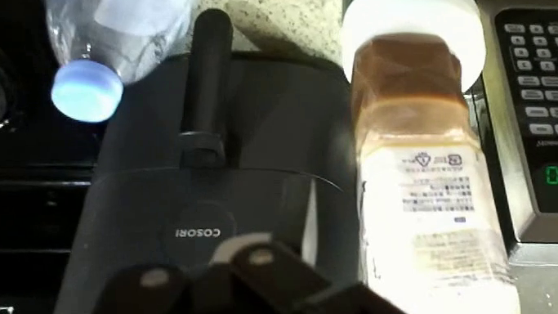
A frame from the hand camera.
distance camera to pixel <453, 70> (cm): 30
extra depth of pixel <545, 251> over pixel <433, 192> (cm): 12
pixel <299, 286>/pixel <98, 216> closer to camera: pixel <299, 286>
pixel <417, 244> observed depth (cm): 24
